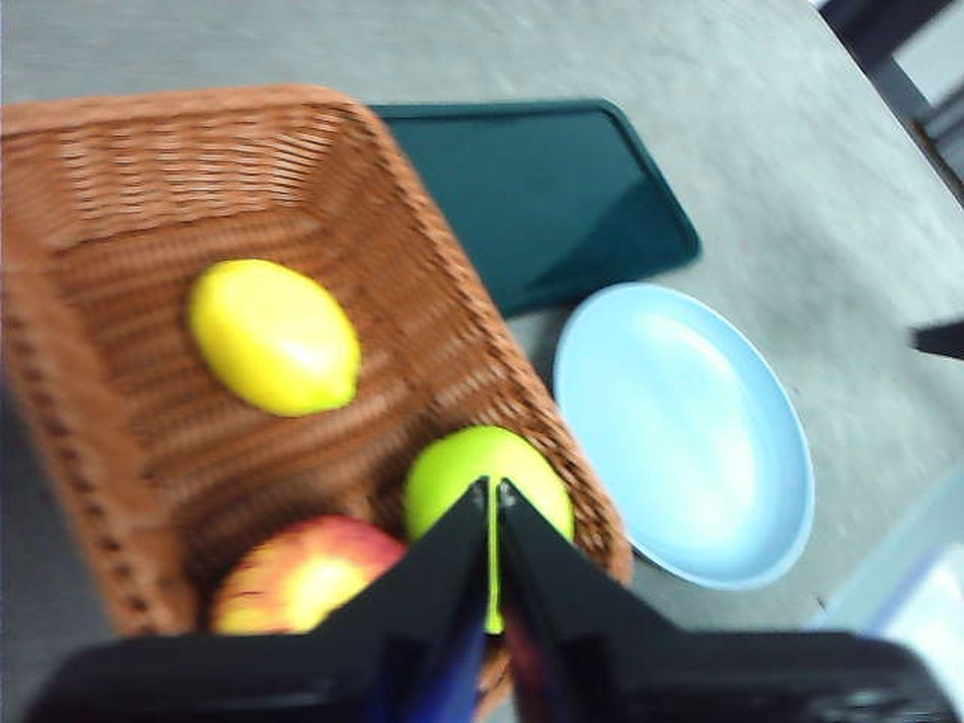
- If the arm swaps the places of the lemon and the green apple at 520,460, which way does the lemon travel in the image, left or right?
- Right
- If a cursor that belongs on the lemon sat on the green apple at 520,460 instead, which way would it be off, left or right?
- Right
